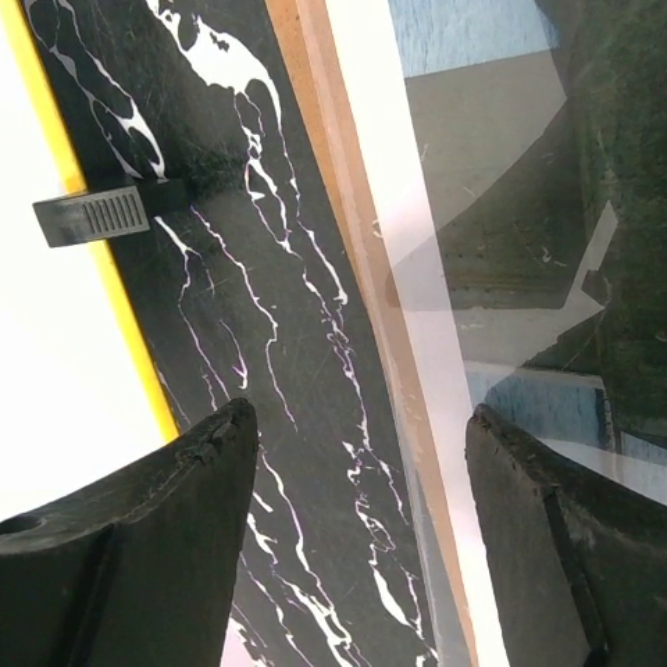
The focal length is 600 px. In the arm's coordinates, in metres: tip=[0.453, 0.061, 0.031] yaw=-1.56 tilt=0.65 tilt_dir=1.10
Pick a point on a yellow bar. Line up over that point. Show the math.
Yellow bar: at (24, 42)
Spot straight below the gripper: (397, 377)
Offset right in the image ~ -0.106 m
Offset up in the image ~ 0.076 m
Image right, in the arm's axes = (cos(yaw), sin(yaw)) = (cos(-1.56), sin(-1.56)) = (0.011, -1.000)
Image up, in the arm's axes = (-sin(yaw), cos(yaw)) = (1.000, 0.011)
Move = offset right * image right + offset up * image up = -0.106 * (0.011, -1.000) + 0.076 * (1.000, 0.011) = (0.075, 0.107) m
Target = tip + move = (0.453, 0.061) + (0.075, 0.107) = (0.528, 0.168) m
Distance to move = sqrt(0.075**2 + 0.107**2) = 0.131 m
Already lined up (within 0.02 m)? 0.131 >= 0.02, so no
